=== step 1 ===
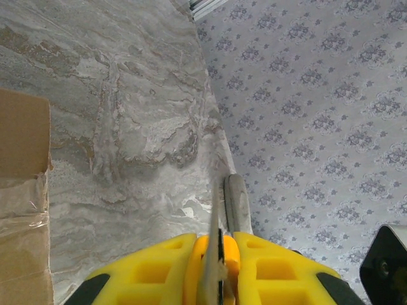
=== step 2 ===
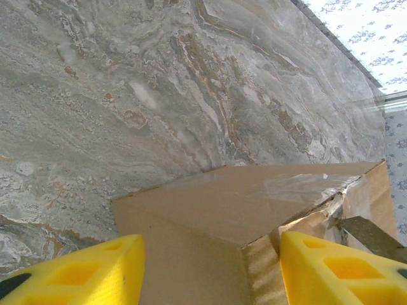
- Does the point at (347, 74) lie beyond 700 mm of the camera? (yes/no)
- No.
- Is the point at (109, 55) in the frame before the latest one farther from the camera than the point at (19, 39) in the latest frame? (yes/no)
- Yes.
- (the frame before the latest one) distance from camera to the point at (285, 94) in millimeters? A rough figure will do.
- Roughly 642 mm.
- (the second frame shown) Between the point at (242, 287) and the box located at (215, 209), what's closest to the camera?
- The point at (242, 287).
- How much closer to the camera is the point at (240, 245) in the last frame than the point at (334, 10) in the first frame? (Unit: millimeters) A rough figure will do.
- 472 mm.
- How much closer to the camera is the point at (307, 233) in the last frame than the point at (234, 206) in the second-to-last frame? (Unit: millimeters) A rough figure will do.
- 467 mm.
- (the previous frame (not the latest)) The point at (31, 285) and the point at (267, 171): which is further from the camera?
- The point at (267, 171).
